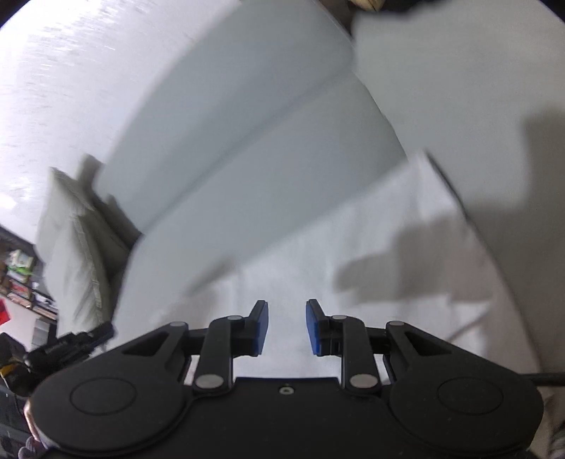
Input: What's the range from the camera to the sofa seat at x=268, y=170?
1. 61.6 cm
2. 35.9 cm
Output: 2
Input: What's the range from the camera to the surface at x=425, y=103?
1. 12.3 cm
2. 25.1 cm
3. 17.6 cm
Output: 3
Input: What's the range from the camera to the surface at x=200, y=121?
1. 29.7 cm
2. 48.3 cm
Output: 2
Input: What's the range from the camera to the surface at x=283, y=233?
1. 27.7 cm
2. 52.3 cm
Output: 1
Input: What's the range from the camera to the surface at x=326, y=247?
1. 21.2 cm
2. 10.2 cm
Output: 1
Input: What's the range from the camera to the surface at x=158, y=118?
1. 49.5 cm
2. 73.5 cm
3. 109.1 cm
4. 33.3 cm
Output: 1
